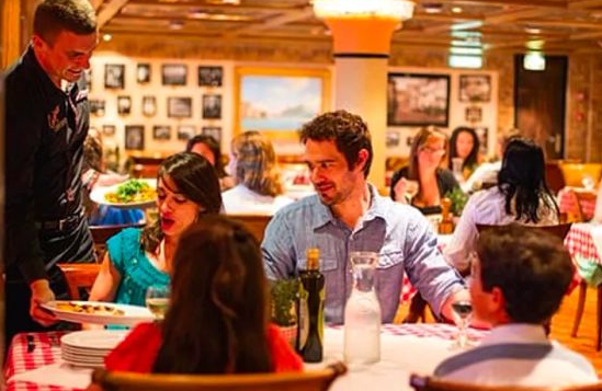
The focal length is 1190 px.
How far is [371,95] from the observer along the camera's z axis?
36.8 feet

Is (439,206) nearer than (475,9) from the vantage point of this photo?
Yes

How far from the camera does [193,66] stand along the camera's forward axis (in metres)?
17.9

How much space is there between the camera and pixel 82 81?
4716 mm

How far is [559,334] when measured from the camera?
29.1 ft

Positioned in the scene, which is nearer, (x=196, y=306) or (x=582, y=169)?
(x=196, y=306)

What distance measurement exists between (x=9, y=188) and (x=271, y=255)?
2.90 feet

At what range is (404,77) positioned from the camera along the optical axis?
61.8 ft

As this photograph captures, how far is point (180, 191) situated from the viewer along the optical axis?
12.3 feet

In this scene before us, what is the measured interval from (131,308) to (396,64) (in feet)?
51.5

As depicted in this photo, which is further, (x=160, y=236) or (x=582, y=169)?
(x=582, y=169)

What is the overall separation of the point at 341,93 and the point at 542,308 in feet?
29.1

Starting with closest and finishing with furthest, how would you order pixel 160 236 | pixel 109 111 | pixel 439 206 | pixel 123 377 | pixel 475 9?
pixel 123 377
pixel 160 236
pixel 439 206
pixel 475 9
pixel 109 111

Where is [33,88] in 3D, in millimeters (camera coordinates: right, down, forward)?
(-870, -349, 3877)

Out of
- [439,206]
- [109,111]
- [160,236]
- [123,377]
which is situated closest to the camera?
[123,377]

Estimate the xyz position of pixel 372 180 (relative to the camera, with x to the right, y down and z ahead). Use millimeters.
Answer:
(734, -158, 12210)

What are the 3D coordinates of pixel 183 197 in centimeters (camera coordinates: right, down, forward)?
(-37, 1, 376)

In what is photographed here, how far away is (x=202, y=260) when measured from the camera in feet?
7.74

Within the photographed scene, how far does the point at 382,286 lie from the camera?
13.2 feet

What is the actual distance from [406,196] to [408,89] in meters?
10.6

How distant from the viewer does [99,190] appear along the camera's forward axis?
277 inches

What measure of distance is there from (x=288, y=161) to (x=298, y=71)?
1.43 m

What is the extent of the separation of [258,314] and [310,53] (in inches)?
635
